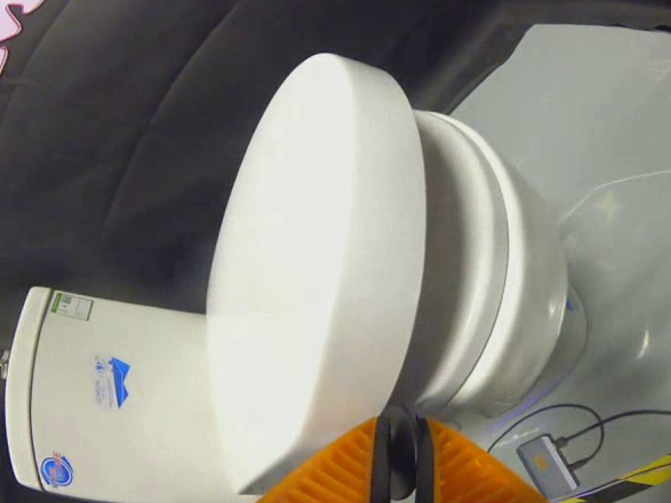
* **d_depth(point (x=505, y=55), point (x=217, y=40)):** 10.2 inches.
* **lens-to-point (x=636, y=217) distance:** 17.3 inches.
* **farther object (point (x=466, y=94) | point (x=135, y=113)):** Point (x=466, y=94).
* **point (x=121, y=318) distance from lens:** 19.2 inches.
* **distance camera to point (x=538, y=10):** 27.8 inches.
